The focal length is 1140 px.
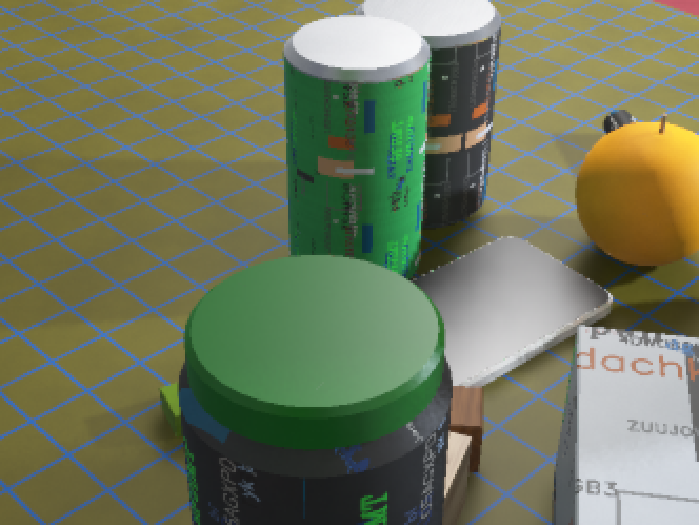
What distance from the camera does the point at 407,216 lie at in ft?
1.780

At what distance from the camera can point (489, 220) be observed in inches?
24.47

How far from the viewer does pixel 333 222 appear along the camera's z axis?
1.750 ft

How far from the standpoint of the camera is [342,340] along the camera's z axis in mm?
314

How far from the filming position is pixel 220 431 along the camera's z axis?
307mm

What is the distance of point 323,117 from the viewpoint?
0.505 meters

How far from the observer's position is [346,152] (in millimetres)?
511
